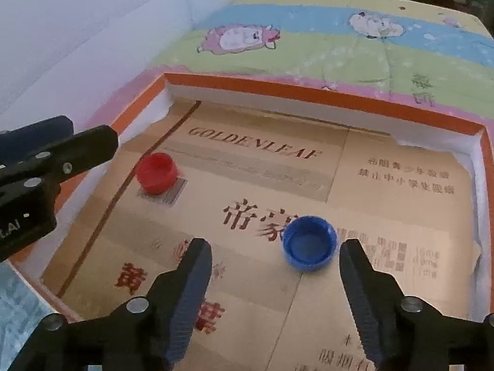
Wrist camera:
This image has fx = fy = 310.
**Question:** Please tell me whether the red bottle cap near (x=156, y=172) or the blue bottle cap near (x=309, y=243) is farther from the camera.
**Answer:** red bottle cap

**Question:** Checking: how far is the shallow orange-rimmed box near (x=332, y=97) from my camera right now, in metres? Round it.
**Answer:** 0.24

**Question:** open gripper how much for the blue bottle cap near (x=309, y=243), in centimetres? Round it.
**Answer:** 3

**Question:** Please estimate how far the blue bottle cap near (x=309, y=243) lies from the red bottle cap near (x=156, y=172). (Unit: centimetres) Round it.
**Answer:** 12

